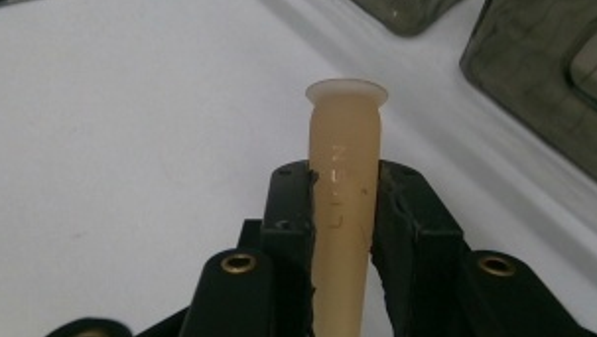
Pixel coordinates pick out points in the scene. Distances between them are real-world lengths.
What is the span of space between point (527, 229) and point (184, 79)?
148mm

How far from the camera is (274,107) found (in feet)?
0.58

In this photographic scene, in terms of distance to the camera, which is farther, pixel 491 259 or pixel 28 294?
pixel 28 294

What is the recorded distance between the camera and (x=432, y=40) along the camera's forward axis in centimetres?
18.1

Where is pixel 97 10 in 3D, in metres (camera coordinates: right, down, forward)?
(-0.099, -0.077, 0.208)

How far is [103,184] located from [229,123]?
2.20 inches

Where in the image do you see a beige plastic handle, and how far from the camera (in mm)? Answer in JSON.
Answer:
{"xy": [345, 125], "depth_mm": 87}

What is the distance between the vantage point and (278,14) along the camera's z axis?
19.5 centimetres

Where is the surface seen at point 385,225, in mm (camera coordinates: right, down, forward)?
(17, 11, 85)

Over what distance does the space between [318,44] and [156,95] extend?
0.242 feet

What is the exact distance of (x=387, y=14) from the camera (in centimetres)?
17.8

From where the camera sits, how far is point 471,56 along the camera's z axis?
159mm

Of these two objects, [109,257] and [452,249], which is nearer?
[452,249]

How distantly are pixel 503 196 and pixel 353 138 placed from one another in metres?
0.09

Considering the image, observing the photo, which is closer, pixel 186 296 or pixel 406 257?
pixel 406 257

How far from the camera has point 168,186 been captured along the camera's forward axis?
0.17 meters

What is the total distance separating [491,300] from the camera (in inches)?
2.36

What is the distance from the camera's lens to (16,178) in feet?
0.58
